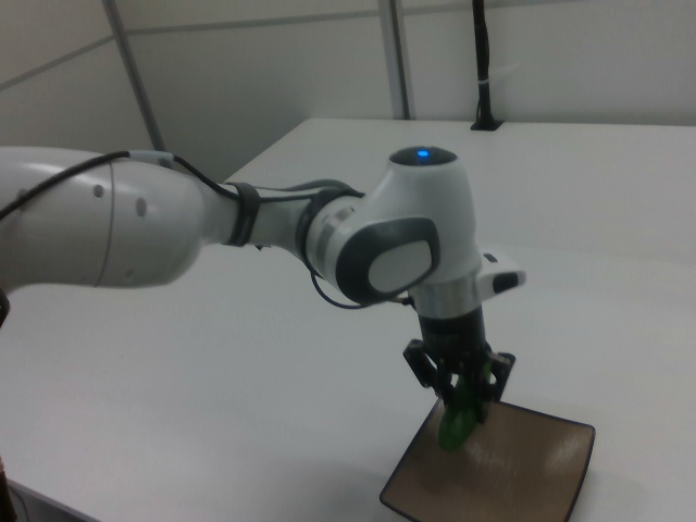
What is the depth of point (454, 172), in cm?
64.9
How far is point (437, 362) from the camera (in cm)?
79.0
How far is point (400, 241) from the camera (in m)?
0.627
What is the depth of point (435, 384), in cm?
83.1
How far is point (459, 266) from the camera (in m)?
0.690
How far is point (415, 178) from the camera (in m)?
0.640
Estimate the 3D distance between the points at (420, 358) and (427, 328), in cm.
8.4
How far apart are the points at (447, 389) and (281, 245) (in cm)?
28.9
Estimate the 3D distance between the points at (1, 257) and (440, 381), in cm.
51.5
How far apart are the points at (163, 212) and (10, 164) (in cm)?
11.2
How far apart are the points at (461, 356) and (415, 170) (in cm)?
25.2
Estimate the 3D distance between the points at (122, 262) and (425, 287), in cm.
32.3
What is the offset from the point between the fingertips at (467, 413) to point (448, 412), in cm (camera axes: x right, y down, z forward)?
-2.4, -0.2, -0.1
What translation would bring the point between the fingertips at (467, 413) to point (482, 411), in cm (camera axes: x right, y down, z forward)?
1.4, -0.9, -2.6
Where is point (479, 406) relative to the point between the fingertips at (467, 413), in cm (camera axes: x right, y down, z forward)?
0.9, -1.7, -3.4
